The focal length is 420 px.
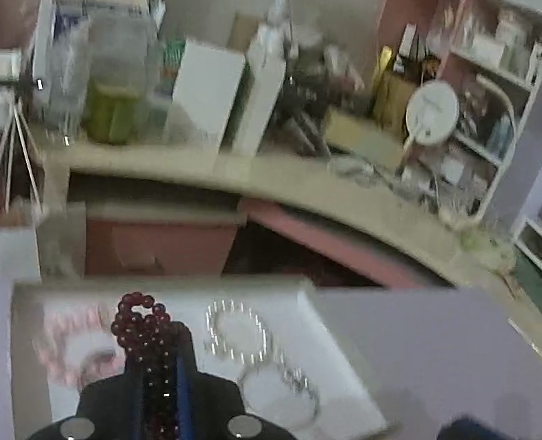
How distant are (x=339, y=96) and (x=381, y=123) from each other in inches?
6.40

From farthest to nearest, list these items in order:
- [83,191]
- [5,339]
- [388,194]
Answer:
[388,194], [83,191], [5,339]

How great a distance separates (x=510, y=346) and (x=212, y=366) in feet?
1.603

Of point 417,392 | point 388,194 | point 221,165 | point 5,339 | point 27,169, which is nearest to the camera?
point 5,339

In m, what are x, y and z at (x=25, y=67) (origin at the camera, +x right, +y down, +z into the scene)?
(-0.434, -0.296, 0.650)

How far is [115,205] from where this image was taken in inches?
26.74

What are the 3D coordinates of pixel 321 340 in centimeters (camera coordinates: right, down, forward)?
(5.5, 12.1, 41.9)

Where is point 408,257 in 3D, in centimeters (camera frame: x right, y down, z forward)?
(28.7, 7.2, 84.1)

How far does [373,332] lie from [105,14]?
62.5cm

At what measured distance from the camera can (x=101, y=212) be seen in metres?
0.657

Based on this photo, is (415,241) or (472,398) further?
(415,241)

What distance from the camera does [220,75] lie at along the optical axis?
71.5 cm

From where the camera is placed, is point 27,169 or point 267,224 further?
point 267,224

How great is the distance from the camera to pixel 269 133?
97.3cm

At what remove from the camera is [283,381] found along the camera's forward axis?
1.162 feet

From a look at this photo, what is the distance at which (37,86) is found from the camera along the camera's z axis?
509 mm

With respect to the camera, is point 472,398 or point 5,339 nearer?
point 5,339

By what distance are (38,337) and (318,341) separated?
26.8 cm

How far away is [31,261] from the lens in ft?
1.717

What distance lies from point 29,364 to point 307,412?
0.747 ft

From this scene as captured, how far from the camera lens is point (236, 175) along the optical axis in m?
0.737

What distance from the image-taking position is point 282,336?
15.93 inches

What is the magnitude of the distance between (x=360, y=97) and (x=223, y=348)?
95.1 cm
